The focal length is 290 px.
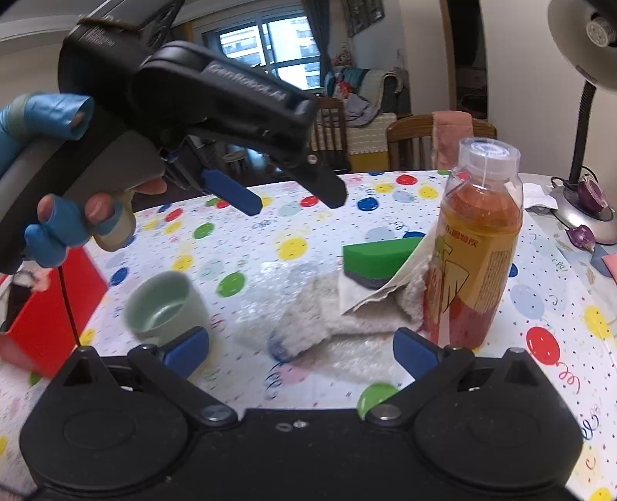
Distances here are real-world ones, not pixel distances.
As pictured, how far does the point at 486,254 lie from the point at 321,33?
4738 millimetres

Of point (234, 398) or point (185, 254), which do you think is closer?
point (234, 398)

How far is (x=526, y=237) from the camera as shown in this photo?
13.06 inches

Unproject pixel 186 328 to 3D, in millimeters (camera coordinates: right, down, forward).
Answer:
(-108, 58, 246)

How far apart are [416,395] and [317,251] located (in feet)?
1.074

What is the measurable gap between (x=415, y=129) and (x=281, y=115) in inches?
37.14

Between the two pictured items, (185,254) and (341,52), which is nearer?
(185,254)

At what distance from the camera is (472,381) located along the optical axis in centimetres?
8.4

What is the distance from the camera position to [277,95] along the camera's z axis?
0.292 ft

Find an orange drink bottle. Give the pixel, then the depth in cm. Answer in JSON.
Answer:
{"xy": [478, 250], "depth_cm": 16.2}

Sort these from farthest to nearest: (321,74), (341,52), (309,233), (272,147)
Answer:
(321,74) → (341,52) → (309,233) → (272,147)

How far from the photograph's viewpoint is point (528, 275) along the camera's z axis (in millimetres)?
280

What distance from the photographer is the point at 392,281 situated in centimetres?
23.9

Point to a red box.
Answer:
[43, 308]

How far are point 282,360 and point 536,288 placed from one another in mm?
309

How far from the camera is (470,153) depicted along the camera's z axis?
146 mm

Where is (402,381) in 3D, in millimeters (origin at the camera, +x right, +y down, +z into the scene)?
(86, 102, 226)

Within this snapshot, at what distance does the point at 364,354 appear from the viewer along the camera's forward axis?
0.253m

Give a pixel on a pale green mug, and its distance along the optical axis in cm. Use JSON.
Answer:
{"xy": [166, 308], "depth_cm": 29.9}

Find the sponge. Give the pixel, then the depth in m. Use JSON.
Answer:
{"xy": [376, 257], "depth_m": 0.252}

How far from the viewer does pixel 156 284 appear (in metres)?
0.287
